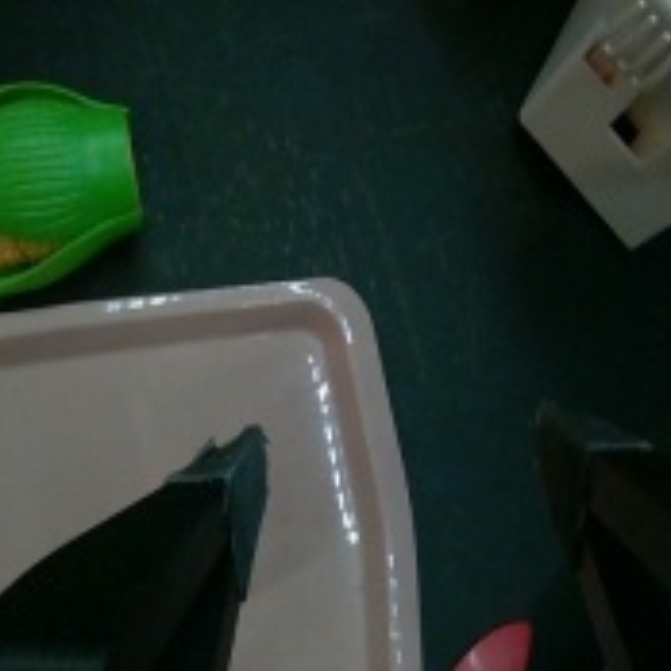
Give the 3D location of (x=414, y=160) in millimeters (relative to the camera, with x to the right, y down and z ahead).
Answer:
(37, -60, 279)

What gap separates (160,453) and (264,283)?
6.5 centimetres

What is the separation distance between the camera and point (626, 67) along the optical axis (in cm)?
21.0

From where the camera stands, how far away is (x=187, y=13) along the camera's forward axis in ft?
0.87

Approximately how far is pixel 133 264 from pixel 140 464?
0.191ft

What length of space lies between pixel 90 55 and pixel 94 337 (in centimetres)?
8.8

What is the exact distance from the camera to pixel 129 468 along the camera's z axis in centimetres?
22.6

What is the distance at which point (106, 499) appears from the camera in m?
0.22

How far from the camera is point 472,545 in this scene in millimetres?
253

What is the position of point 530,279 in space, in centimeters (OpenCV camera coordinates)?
(9.3, -2.0, 28.3)

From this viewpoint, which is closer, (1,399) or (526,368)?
(1,399)

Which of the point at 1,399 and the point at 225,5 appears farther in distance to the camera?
the point at 225,5

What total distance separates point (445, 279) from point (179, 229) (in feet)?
0.38

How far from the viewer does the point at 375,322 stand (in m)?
0.26

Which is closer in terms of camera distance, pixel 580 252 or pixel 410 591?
pixel 410 591

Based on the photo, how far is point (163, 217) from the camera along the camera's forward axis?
0.807 ft

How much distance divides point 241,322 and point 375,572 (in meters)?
0.09

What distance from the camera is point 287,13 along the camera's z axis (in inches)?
10.87

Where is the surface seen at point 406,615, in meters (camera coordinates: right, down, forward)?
(0.028, 0.083, 0.235)

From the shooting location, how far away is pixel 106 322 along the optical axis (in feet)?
0.74

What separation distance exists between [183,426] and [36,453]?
50 mm
